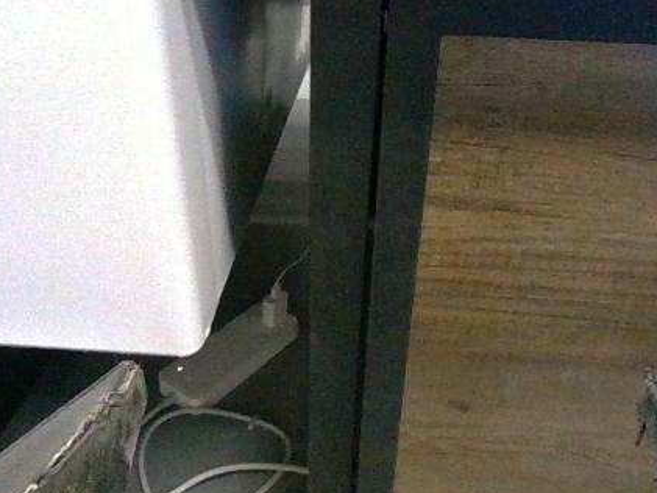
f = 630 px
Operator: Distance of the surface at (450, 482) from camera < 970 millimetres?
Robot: Yes
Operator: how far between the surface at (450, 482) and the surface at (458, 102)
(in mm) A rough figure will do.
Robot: 341 millimetres
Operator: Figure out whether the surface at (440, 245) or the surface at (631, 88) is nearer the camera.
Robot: The surface at (631, 88)
